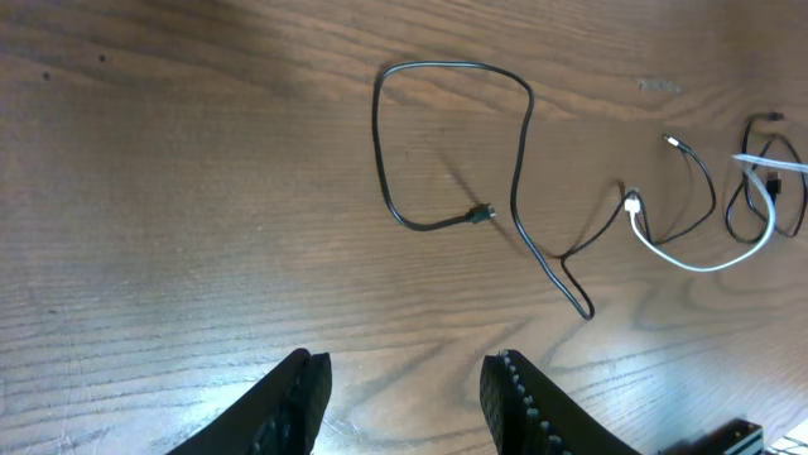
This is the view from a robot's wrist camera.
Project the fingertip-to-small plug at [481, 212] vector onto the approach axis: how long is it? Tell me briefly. Approximately 23.4 centimeters.
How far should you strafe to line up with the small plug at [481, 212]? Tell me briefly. It comes to 6.0 centimeters right.
